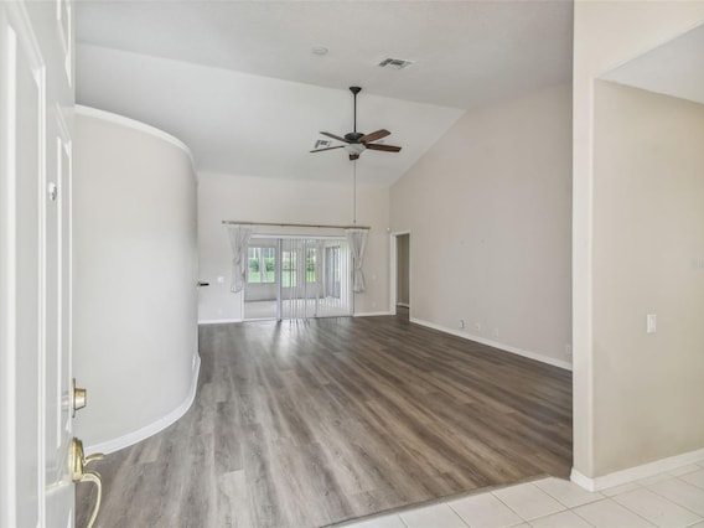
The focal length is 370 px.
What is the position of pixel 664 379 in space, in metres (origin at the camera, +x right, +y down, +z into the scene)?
(2.08, 0.77, 2.54)

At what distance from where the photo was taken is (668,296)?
2.55 meters

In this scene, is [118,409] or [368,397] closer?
[118,409]

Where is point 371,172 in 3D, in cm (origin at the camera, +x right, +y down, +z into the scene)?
(42, -207, 840)

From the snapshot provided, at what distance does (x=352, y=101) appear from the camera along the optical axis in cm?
561

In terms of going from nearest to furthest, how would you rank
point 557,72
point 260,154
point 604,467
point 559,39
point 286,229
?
point 604,467 < point 559,39 < point 557,72 < point 260,154 < point 286,229

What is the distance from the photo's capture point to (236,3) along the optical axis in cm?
323

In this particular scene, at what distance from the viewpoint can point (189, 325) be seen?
3745 mm

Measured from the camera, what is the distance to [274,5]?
129 inches

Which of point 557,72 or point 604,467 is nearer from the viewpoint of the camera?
point 604,467

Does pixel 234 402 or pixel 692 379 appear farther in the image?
pixel 234 402

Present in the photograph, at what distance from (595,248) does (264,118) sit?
5.11m

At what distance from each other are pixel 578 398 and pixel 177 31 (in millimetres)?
4742

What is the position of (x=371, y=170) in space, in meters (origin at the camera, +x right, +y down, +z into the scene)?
(0.42, -2.09, 8.28)

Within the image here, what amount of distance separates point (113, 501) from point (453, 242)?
236 inches

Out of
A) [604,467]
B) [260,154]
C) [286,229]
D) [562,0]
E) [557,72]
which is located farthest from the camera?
[286,229]

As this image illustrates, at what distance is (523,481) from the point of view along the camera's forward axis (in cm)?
240

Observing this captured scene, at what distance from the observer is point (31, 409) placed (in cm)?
51

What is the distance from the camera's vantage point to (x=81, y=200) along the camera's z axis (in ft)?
8.37

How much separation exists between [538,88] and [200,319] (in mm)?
7142

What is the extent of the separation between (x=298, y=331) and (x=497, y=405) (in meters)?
4.35

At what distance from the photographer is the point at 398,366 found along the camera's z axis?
490cm

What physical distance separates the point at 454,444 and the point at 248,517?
5.23ft
